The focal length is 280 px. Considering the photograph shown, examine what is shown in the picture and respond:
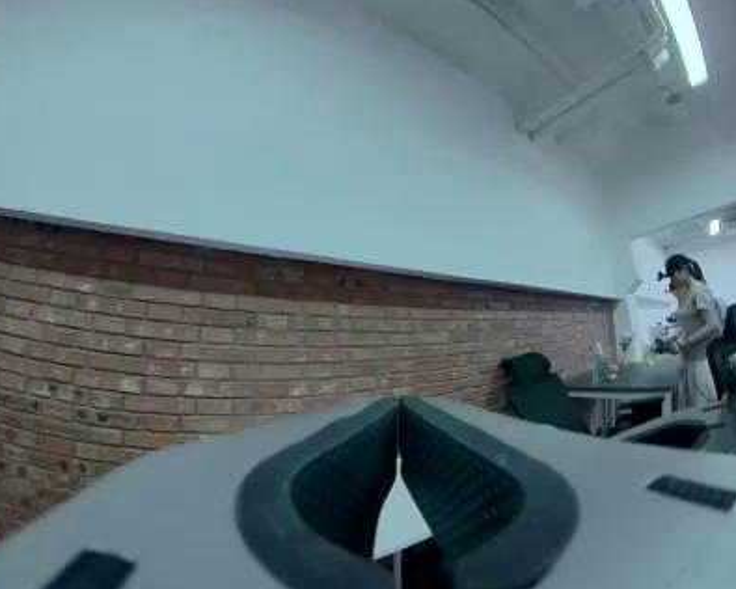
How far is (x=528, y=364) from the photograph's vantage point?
138.2 centimetres

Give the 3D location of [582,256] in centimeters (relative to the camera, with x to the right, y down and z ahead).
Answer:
(185.2, -29.5, 201.7)

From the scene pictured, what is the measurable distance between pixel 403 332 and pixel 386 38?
1.76 m

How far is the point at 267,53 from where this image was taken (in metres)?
0.95

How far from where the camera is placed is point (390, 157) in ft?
3.85

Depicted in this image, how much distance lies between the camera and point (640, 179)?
229.4cm

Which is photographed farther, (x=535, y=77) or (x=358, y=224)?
(x=535, y=77)

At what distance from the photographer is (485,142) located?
1.58 metres

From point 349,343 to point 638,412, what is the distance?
235.5cm

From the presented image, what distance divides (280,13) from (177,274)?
1.37 metres

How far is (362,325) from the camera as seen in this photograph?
45.14 inches

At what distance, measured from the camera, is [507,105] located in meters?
1.89

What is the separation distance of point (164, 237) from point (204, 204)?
6.38 inches

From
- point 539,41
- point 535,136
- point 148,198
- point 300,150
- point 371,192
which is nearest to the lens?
point 148,198

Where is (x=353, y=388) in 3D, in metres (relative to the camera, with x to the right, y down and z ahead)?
(-0.060, 0.368, 1.081)

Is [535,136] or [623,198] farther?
[623,198]

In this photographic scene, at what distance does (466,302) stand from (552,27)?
2.20 metres

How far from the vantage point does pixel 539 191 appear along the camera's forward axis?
1.82 meters

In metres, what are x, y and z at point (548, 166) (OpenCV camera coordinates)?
(1.595, -1.110, 2.020)

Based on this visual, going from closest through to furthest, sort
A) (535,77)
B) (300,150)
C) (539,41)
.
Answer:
1. (300,150)
2. (539,41)
3. (535,77)

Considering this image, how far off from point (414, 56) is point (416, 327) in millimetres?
1685

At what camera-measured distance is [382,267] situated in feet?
3.62
